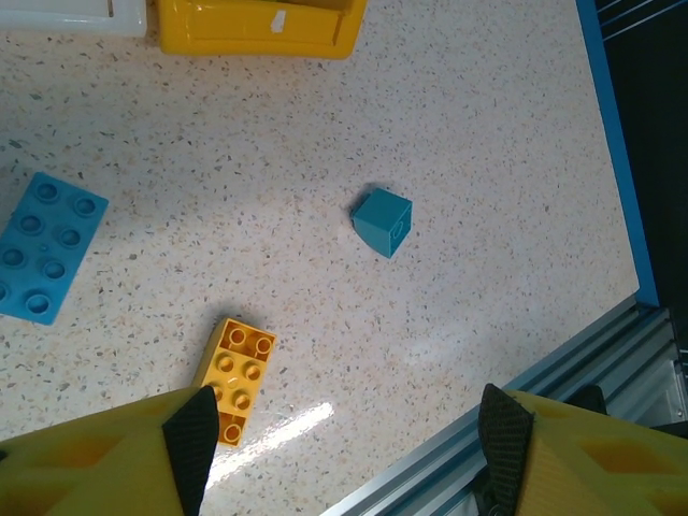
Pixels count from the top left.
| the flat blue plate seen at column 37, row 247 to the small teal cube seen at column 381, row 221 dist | 19.1 cm |
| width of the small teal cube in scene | 4.2 cm |
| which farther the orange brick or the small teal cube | The small teal cube |
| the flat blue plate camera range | 18.5 cm |
